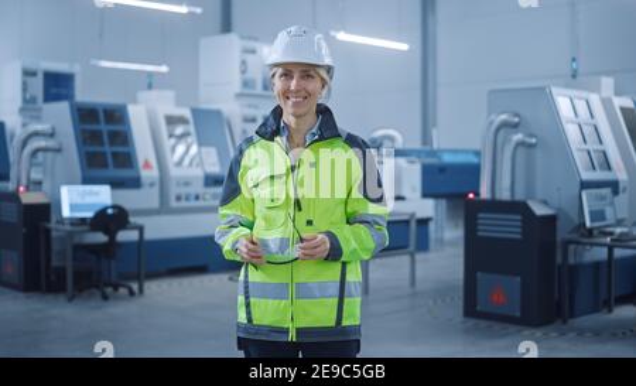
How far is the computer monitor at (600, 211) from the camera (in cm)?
585.2
